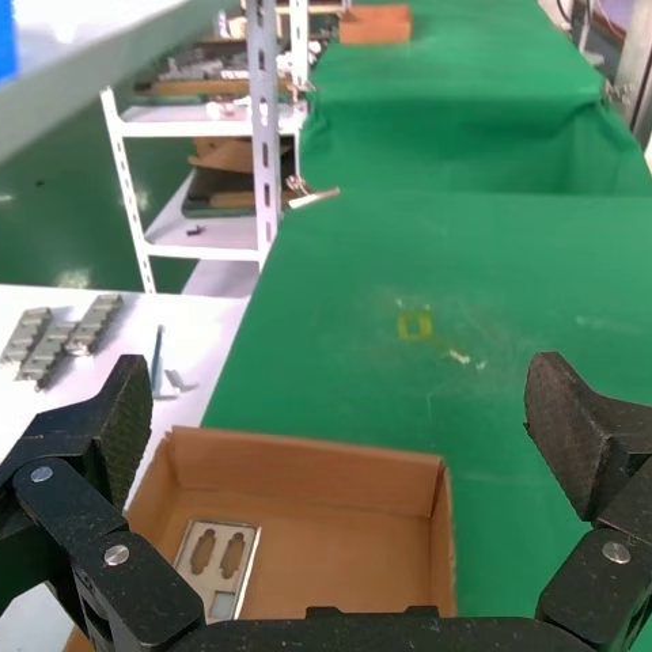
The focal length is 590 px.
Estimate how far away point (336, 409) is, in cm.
47.1
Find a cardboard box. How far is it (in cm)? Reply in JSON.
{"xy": [372, 26], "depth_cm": 149.1}
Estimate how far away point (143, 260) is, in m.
1.683
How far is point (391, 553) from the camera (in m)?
0.364
